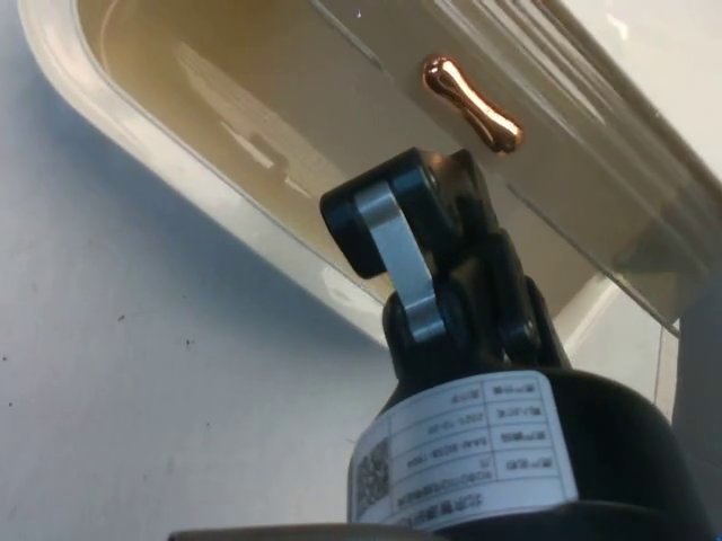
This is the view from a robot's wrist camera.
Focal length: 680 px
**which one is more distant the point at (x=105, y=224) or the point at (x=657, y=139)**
the point at (x=105, y=224)

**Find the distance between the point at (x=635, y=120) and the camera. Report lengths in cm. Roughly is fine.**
roughly 25 cm

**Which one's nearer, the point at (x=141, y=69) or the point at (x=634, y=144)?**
the point at (x=634, y=144)

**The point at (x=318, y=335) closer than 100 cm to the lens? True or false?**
true

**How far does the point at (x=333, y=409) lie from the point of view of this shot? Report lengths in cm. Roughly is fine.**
roughly 50 cm

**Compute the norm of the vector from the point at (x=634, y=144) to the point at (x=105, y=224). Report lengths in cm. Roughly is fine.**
roughly 32 cm

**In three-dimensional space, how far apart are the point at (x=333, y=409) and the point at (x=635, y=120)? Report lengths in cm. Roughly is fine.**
roughly 31 cm

